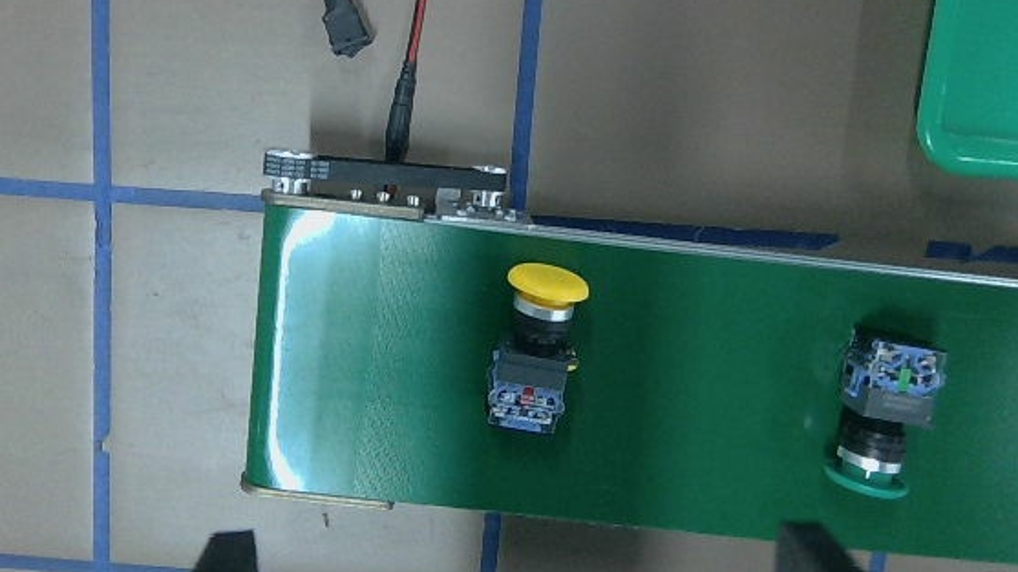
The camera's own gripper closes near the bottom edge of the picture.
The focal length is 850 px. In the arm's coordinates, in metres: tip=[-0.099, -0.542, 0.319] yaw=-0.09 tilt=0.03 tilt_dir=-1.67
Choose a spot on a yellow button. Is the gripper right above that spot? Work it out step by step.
Yellow button: pixel (545, 284)
Where the gripper would land: (472, 279)
Offset right in the picture ~ 0.035 m
Offset up in the picture ~ 0.000 m
Picture right, in the arm's axes = (cos(yaw), sin(yaw)) = (cos(-0.09), sin(-0.09)) = (0.996, -0.090)
Picture up, in the arm's axes = (-sin(yaw), cos(yaw)) = (0.090, 0.996)
Move = offset right * picture right + offset up * picture up = 0.035 * (0.996, -0.090) + 0.000 * (0.090, 0.996) = (0.035, -0.003) m
Target = tip + move = (-0.099, -0.542) + (0.035, -0.003) = (-0.064, -0.545) m
Length of the move = sqrt(0.035**2 + (-0.003)**2) = 0.035 m
Lined up (within 0.02 m)? 0.035 >= 0.02, so no
